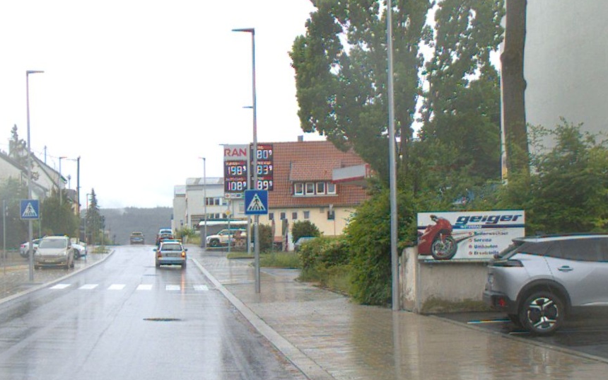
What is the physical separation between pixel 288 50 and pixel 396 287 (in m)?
15.0

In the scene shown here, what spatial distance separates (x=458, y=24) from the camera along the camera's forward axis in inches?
1556

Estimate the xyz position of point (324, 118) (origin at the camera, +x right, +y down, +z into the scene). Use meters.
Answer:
(0.66, -2.30, 39.17)

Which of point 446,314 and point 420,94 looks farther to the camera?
point 420,94

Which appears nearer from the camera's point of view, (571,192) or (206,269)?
(571,192)

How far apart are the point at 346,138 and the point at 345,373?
26763mm

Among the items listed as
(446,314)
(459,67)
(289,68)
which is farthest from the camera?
(459,67)

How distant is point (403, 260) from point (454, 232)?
1.79 m

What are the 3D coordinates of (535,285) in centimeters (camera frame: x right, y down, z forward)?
(373, 148, 1877)

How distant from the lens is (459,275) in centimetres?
2432

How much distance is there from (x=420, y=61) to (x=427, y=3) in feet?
6.26

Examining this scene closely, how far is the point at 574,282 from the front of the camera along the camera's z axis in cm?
1850

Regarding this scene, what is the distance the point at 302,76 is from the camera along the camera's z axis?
3777cm

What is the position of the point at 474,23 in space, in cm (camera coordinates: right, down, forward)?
(554, -516, 3827)

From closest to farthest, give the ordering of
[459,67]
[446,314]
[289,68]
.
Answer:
[446,314] < [289,68] < [459,67]

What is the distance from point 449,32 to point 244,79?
313 inches

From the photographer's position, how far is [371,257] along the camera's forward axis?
2738 centimetres

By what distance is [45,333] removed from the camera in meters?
44.9

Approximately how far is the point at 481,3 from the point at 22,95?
18.3 m

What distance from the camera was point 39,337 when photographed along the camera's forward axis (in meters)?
44.8

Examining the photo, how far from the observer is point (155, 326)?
35.4 metres

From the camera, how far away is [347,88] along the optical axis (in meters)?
38.2

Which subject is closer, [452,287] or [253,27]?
[452,287]
